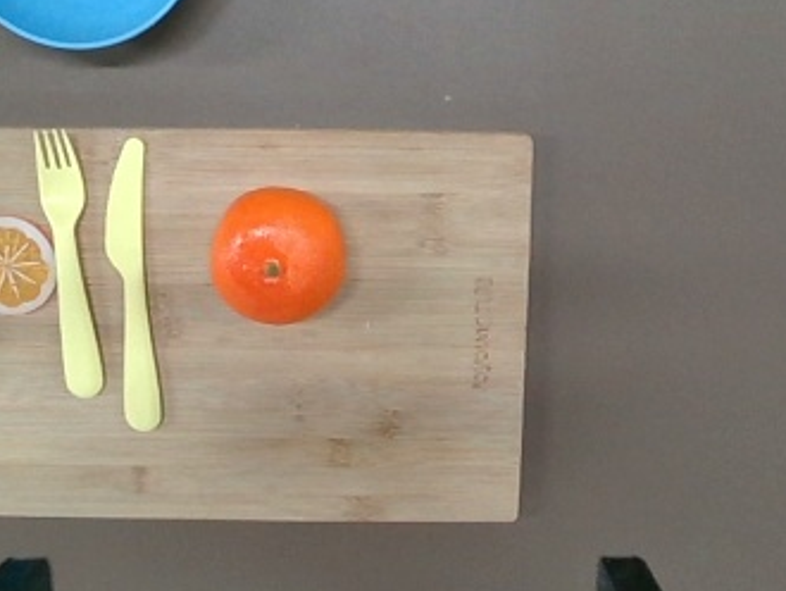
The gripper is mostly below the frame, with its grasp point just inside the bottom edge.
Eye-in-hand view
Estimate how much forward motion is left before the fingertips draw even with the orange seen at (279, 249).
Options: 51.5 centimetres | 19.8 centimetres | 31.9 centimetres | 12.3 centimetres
31.9 centimetres

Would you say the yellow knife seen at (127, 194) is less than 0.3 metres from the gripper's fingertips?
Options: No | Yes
No

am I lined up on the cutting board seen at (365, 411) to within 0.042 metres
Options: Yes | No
No

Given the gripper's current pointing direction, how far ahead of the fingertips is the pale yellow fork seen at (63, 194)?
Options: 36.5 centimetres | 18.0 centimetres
36.5 centimetres

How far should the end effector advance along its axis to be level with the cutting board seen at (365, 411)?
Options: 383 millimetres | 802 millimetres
383 millimetres

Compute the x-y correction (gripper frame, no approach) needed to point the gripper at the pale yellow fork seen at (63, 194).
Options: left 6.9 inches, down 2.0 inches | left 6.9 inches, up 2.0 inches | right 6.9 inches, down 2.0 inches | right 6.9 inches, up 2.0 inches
left 6.9 inches, up 2.0 inches

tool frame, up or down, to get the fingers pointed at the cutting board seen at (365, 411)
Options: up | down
down

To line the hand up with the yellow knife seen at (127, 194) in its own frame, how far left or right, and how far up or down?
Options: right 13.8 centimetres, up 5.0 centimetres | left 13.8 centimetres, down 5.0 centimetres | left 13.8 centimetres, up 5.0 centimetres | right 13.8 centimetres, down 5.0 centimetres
left 13.8 centimetres, up 5.0 centimetres

